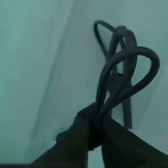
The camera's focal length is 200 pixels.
### What's the depth of the point at (99, 30) in this frame, in centimetres?
18 cm.

### What is the distance between the point at (44, 82) and the point at (99, 30), measured point to point, in centimetres?
7 cm.

### i need the depth for the point at (44, 82)
(in centimetres)
19 cm.

